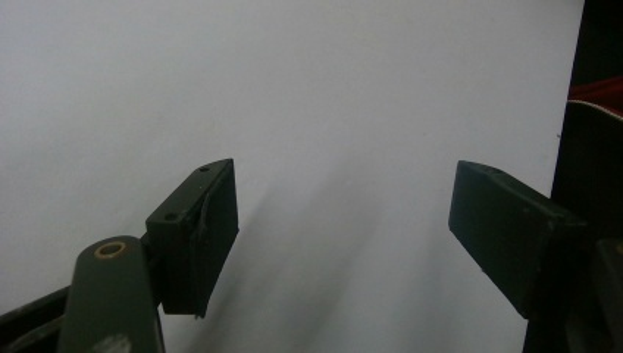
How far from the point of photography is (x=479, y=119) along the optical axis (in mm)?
171

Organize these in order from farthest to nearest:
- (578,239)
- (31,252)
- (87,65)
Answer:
(87,65), (31,252), (578,239)

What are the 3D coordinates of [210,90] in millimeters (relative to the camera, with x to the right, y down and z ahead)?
(-48, -41, 151)

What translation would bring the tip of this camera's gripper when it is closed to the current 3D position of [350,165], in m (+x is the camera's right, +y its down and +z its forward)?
(0.008, -0.007, 0.035)

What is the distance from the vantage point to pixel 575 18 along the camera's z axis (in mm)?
224

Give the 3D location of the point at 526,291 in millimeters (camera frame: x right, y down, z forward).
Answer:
(48, 26, 71)

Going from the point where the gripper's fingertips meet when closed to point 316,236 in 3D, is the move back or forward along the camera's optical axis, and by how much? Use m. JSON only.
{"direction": "forward", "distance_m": 0.020}

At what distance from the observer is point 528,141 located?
0.17 m

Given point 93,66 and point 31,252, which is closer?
point 31,252

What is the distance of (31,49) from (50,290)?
0.358 feet

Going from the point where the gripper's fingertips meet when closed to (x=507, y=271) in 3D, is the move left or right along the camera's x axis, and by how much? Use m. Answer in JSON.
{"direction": "right", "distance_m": 0.038}

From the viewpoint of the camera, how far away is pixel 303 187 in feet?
0.46

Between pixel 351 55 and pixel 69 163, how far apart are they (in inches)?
5.59

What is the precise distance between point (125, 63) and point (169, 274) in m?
0.12

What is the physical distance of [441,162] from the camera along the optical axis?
0.510 ft

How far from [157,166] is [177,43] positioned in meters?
0.07

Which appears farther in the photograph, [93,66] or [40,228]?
[93,66]

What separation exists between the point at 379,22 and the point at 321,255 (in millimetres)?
142

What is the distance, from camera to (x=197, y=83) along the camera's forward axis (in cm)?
15.1

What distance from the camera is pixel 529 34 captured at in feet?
0.69

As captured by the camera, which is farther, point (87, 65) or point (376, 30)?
point (376, 30)

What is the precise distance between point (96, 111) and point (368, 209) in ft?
0.41

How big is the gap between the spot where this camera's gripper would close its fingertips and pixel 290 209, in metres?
0.03

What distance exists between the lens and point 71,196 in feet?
0.40

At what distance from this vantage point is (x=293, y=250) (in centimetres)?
12.8

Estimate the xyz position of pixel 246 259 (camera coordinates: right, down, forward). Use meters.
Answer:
(-0.025, 0.032, 0.123)

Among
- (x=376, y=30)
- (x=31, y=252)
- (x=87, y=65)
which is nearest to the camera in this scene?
(x=31, y=252)
